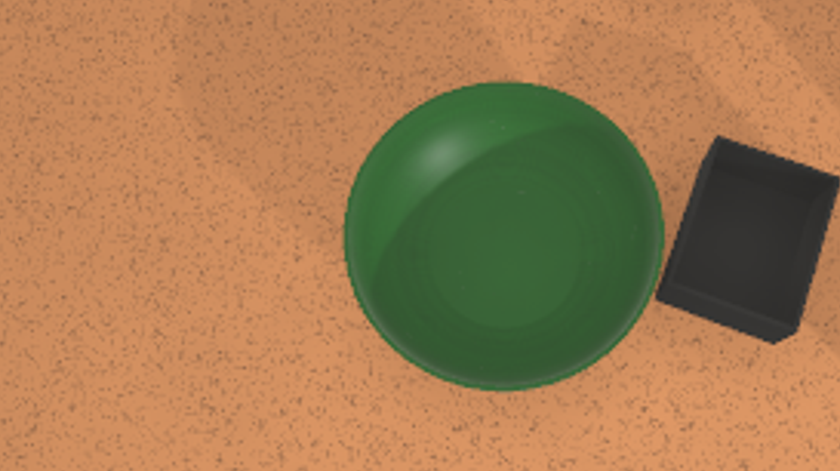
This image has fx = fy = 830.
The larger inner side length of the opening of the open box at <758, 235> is 8.1 centimeters.
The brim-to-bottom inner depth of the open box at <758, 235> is 3.8 centimeters.
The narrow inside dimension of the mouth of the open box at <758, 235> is 6.1 centimeters.
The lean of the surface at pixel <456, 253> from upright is 90°.
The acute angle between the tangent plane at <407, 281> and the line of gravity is 51°.
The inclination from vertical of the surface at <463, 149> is 46°.
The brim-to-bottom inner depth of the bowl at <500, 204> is 5.2 centimeters.
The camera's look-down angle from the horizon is 73°.
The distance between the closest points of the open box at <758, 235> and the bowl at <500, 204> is 0.7 centimeters.
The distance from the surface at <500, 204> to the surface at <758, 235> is 14.4 centimeters.
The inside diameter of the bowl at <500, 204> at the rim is 15.4 centimeters.
